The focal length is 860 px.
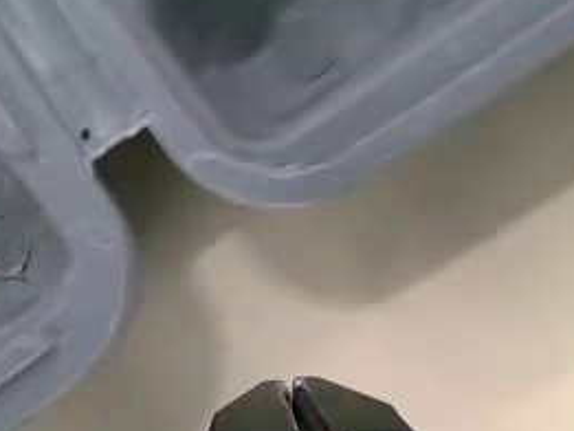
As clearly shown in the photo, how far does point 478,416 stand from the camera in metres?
0.11

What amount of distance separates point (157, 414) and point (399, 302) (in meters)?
0.03

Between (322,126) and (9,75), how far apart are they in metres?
0.04

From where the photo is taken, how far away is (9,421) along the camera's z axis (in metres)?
0.10

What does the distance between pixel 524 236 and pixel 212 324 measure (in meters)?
0.04

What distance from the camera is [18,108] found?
0.10m

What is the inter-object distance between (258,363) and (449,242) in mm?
28

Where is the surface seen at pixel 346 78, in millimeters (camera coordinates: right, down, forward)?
(6, -14, 96)

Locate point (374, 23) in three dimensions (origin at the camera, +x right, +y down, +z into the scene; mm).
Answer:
(9, -20, 96)

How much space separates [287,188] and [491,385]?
1.43 inches

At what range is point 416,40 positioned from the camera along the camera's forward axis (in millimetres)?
96

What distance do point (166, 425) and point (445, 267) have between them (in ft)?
0.13

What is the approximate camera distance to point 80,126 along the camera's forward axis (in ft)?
0.34

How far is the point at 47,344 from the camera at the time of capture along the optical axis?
98 mm

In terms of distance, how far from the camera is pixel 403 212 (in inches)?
4.18

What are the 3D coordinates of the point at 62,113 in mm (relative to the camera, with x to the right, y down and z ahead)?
(-27, -12, 103)

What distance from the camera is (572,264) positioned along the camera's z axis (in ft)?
0.35

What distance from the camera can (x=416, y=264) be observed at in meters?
0.11
